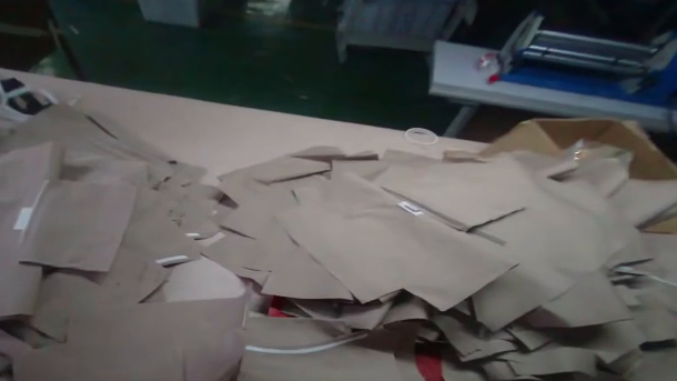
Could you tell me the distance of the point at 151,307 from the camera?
0.520 m

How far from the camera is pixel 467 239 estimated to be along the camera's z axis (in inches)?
25.36

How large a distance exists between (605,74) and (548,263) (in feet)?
5.103

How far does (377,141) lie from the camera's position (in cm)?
109.6

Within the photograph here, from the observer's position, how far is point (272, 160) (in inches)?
37.15

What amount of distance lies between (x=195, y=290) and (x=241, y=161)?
46.8cm

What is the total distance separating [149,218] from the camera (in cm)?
63.4

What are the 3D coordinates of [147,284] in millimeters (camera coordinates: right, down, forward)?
(-340, 211, 553)

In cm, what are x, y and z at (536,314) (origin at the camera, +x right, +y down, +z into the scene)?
(31.3, 26.2, 57.0)

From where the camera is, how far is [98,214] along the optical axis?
23.00 inches

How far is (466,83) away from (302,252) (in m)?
1.339

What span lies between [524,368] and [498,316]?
0.364 ft

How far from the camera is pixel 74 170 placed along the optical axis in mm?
678

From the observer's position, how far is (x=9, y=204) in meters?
0.565

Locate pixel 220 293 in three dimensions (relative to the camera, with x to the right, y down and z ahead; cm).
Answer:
(-20.9, 23.7, 57.1)

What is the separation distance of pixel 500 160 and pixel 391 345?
1.924 ft

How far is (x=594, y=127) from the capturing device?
1.130 m
